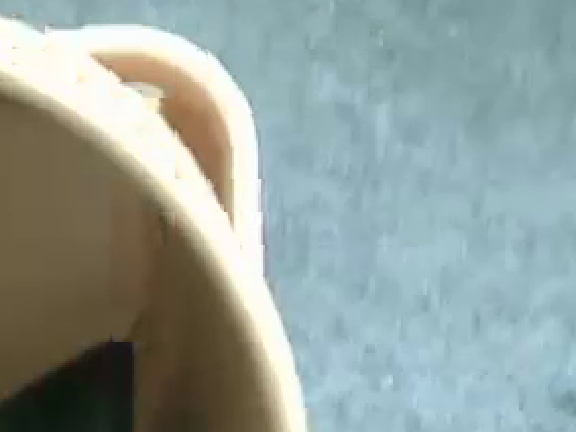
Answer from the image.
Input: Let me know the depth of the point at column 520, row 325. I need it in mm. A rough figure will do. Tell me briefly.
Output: 308 mm.
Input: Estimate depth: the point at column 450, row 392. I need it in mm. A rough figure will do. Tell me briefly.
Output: About 304 mm.
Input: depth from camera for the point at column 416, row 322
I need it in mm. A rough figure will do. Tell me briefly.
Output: Looks like 303 mm.
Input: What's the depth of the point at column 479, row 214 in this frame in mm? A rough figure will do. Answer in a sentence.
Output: Its depth is about 308 mm.
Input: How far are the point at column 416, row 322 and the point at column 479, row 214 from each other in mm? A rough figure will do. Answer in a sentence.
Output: It comes to 40 mm.
